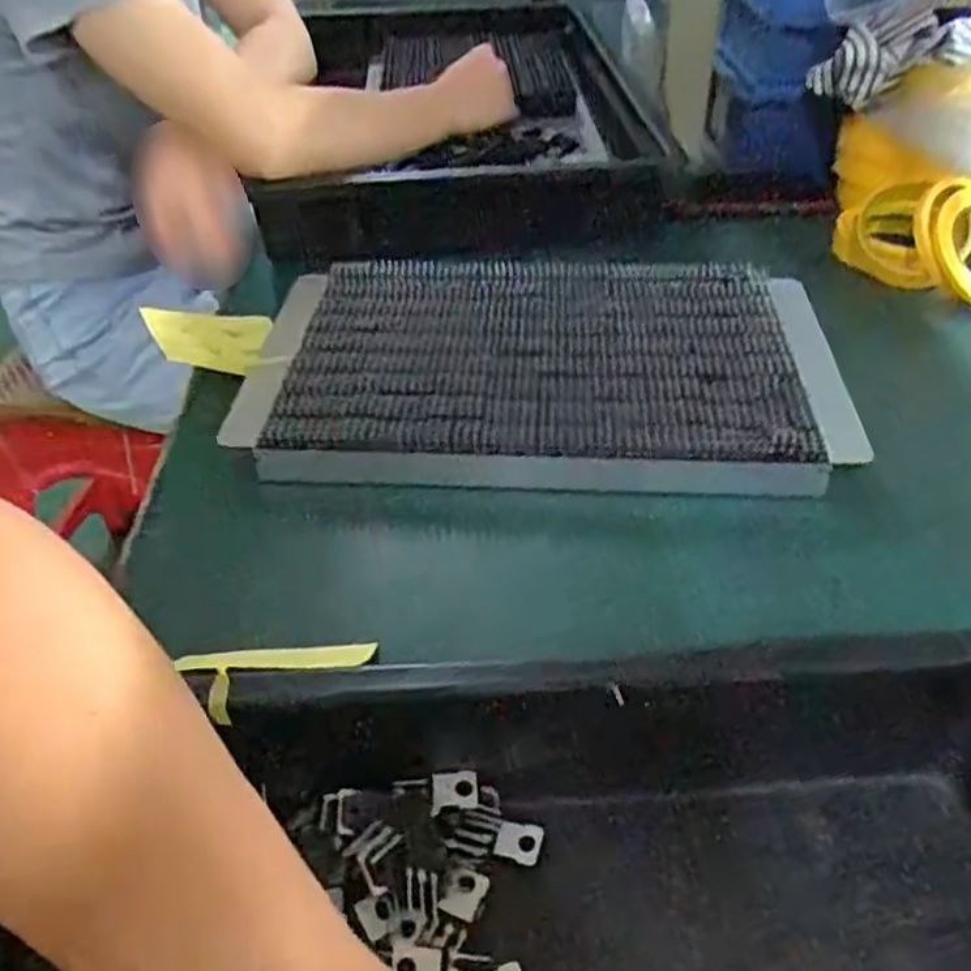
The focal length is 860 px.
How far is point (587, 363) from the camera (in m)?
0.551
